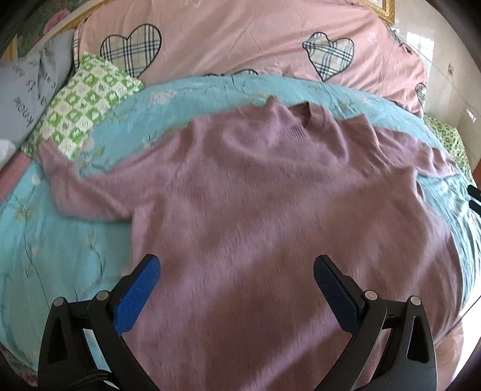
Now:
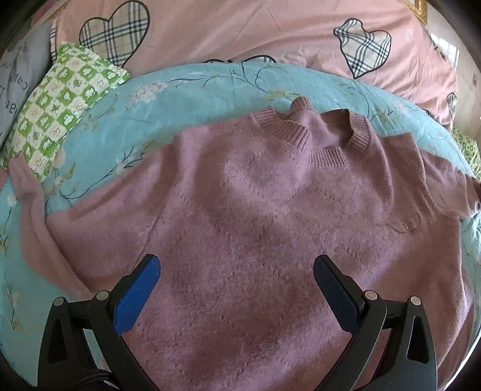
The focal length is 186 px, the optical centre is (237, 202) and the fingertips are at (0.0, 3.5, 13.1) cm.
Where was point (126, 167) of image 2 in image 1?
[152, 144]
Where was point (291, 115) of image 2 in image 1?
[265, 107]
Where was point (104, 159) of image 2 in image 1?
[131, 141]
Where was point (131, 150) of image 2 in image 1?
[154, 134]
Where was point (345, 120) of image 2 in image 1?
[306, 109]
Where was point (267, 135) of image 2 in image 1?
[249, 119]
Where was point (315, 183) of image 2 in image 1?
[283, 145]
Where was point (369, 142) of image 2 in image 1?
[324, 120]
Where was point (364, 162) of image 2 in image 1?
[321, 134]
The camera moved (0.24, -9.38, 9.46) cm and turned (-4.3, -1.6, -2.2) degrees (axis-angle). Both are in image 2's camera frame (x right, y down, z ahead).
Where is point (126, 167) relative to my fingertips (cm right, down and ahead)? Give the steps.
Match in image 1: (152, 144)
Lens distortion: too large to triangulate
Depth by eye ≈ 22.2 cm
Right of the camera ≈ -15.4 cm
Down from the camera ≈ -4.8 cm
Offset = (right, down, depth) − fingertips = (-15.4, -4.8, 22.2) − (0.0, 3.5, 13.1) = (-15.4, -8.3, 9.1) cm
Between the fingers? no
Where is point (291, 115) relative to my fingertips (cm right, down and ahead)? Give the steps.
Match in image 1: (265, 107)
Lens distortion: too large to triangulate
Depth by eye ≈ 21.0 cm
Right of the camera ≈ 6.9 cm
Down from the camera ≈ -10.9 cm
Offset = (right, down, depth) − fingertips = (6.9, -10.9, 21.0) − (0.0, 3.5, 13.1) = (6.9, -14.4, 7.9) cm
Between the fingers? no
